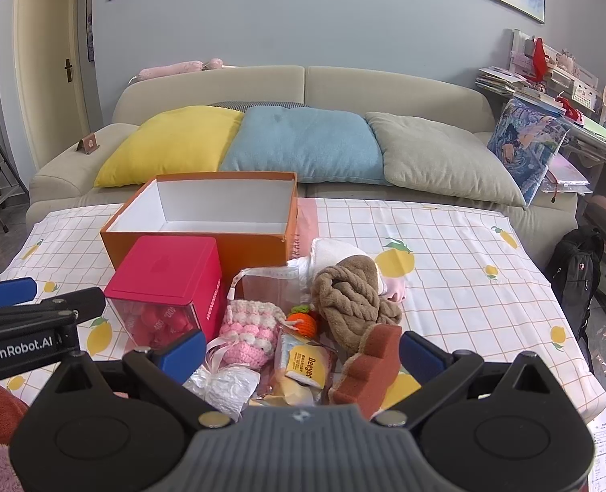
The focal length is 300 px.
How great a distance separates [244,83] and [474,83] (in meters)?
1.244

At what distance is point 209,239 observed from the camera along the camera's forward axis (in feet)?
1.247

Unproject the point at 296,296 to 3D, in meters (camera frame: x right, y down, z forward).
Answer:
(-0.009, 0.070, 0.412)

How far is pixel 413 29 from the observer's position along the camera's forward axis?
1.187 meters

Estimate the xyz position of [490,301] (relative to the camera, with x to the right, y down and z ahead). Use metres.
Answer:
(0.331, 0.095, 0.453)

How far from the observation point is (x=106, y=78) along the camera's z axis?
4.256 feet

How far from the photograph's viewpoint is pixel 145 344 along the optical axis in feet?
1.162

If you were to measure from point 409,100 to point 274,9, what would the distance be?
80.8 cm

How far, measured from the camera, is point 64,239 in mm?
579

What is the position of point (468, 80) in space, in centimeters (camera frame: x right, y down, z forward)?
(91.9, -94.3, 131.8)

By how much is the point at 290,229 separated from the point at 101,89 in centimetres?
175.9

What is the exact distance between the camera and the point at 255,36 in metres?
1.238

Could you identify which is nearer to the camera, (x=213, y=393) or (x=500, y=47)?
(x=213, y=393)

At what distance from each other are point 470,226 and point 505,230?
0.119 m

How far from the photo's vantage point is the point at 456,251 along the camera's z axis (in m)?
0.566

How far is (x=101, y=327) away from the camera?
1.286 ft

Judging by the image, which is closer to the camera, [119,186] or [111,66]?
[119,186]

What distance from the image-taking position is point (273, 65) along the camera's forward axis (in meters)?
1.332

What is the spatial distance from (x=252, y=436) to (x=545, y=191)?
1116 mm

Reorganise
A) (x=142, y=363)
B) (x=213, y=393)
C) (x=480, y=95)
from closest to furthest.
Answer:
(x=142, y=363) → (x=213, y=393) → (x=480, y=95)

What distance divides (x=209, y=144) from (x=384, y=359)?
69.7cm

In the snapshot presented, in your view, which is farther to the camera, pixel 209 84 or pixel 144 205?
pixel 209 84

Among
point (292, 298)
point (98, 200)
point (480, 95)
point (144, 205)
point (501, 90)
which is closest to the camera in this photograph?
point (292, 298)
